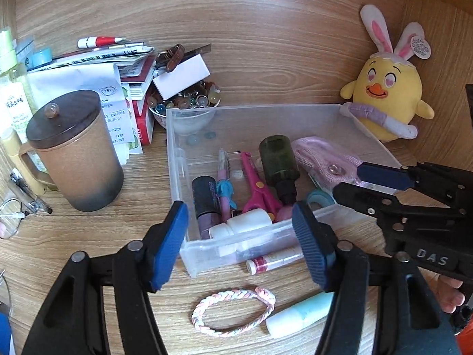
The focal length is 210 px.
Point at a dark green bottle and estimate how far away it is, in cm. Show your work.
Pixel: (278, 160)
Endpoints: (264, 175), (297, 166)
Size in pixels = sqrt((297 - 264)**2 + (175 - 166)**2) = 34 px
Real size ~ 3.9 cm
Depth = focal length * real size / size in pixels = 210 * 3.9 / 34 = 24.1 cm
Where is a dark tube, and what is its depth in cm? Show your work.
Pixel: (204, 200)
Endpoints: (195, 209), (220, 204)
Size in pixels = sqrt((220 - 195)**2 + (209 - 204)**2) = 25 px
Real size ~ 2.5 cm
Depth = focal length * real size / size in pixels = 210 * 2.5 / 25 = 21.0 cm
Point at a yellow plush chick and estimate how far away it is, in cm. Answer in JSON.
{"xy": [388, 92], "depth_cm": 29.1}
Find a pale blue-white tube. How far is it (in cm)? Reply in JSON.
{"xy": [299, 313], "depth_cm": 13.2}
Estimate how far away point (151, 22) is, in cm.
24.6
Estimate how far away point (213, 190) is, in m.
0.204
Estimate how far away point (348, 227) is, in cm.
21.6
